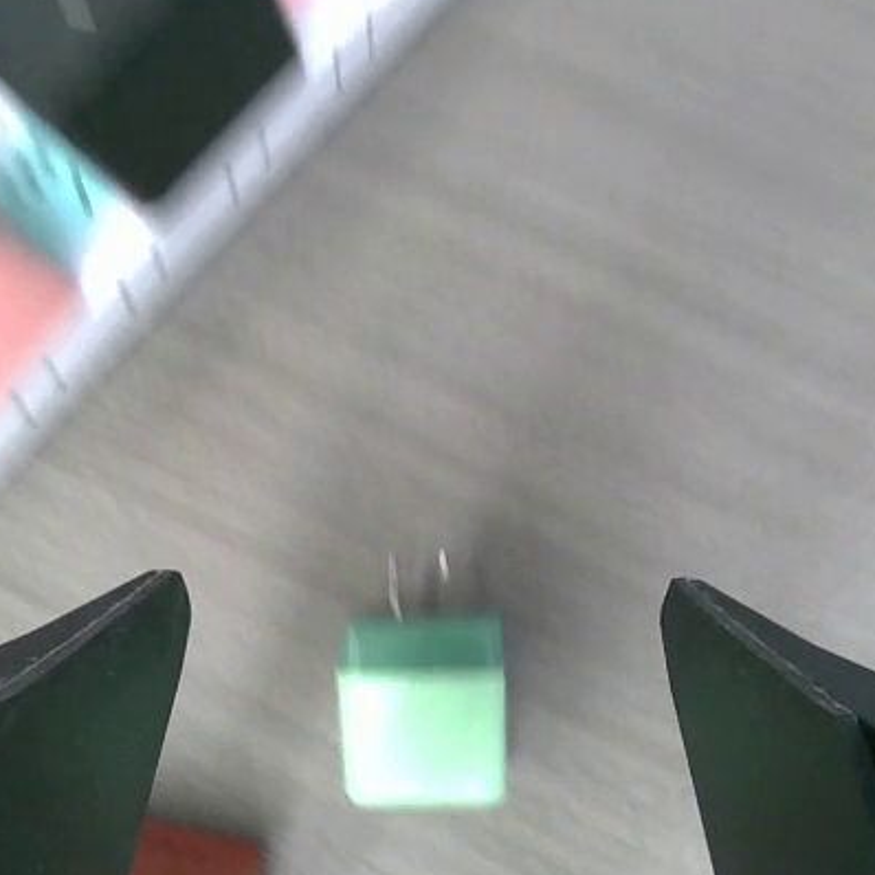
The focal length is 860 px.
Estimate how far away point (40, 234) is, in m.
0.222
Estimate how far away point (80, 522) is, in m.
0.250
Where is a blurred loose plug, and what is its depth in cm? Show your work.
Location: (423, 709)
Opposite edges: (337, 684), (506, 677)
Size in pixels = √((506 − 337)² + (684 − 677)²) = 169 px
Real size ≈ 4.1 cm
Depth = focal length × real size / size in pixels = 860 × 4.1 / 169 = 20.9 cm
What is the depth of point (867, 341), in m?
0.232
